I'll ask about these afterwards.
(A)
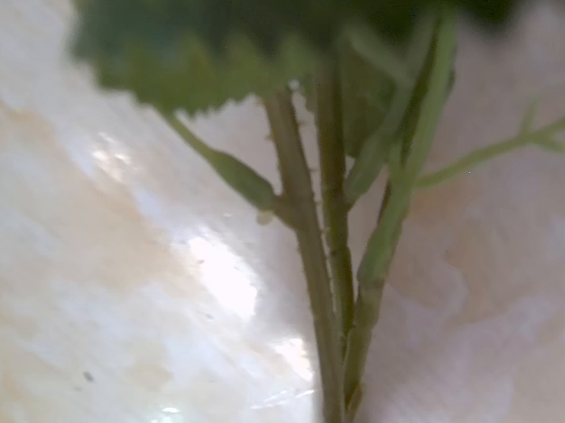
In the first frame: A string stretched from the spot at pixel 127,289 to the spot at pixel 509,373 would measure 0.089 m.
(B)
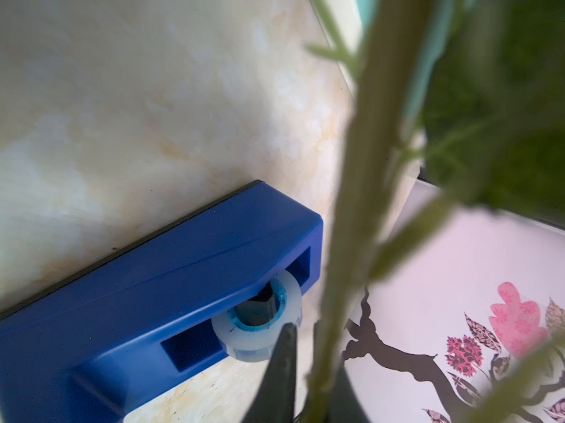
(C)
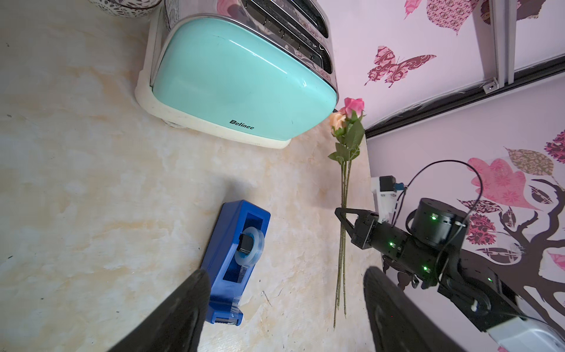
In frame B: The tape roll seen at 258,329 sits 0.122 m from the camera.
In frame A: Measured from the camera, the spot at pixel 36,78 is 0.079 m away.
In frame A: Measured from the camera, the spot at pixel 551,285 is 0.072 m away.
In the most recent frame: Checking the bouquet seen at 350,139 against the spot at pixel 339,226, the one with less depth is the bouquet seen at 350,139.
